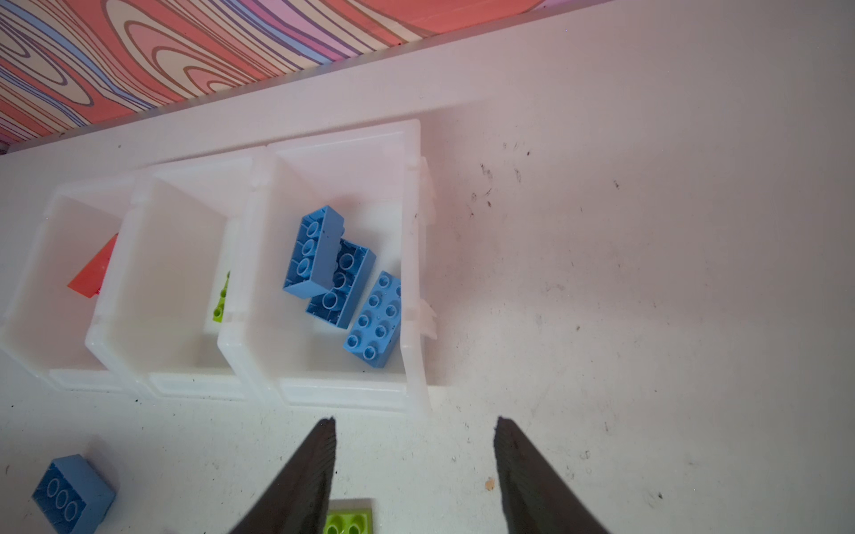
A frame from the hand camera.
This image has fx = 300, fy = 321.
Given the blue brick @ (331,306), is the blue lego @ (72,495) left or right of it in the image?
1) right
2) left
2
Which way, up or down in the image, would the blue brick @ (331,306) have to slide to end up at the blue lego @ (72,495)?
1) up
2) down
2
